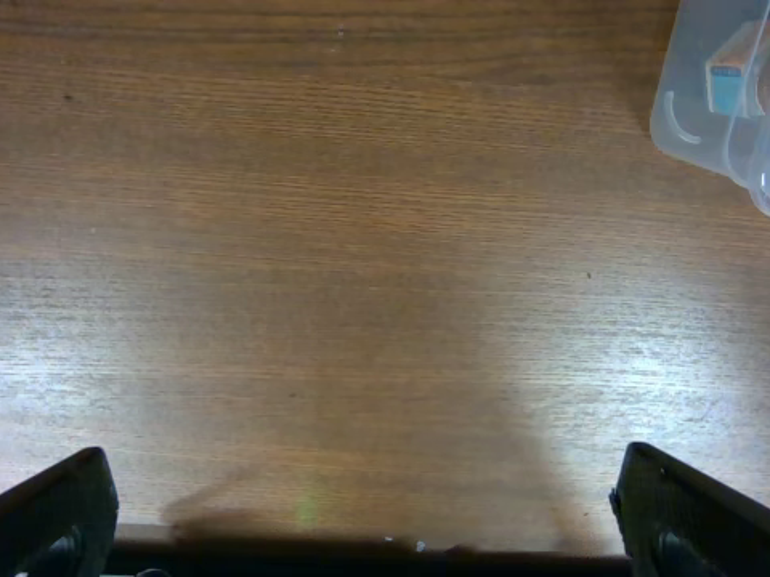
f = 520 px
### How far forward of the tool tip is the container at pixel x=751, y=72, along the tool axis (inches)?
4.9 inches or so.

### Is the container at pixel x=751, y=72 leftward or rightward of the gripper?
Confirmed: right.

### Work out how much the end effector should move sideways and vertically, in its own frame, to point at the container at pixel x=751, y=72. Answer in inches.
Go 5.2 inches to the right and 2.4 inches up.

